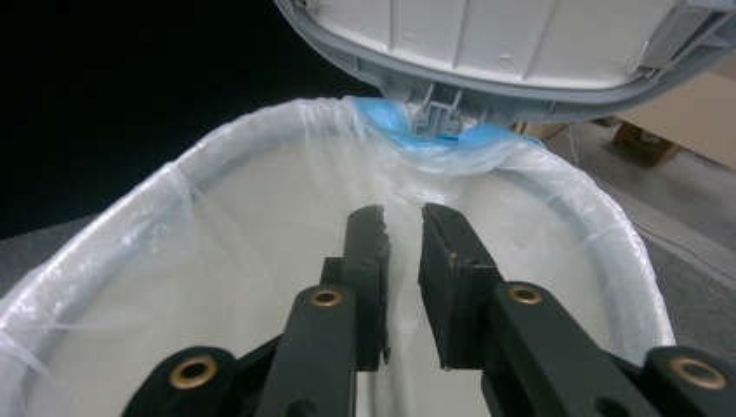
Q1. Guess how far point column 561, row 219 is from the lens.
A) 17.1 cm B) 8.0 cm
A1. A

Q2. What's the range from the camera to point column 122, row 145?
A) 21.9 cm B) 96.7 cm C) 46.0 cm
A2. C

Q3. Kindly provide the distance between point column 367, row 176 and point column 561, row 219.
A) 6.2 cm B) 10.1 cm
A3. B

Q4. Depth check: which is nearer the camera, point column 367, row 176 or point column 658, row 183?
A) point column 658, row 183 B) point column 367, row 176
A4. B

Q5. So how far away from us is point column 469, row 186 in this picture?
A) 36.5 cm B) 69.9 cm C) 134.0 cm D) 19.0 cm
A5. D

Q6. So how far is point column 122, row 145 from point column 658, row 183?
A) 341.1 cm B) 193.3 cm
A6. B

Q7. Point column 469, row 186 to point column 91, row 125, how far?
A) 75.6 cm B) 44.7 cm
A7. B

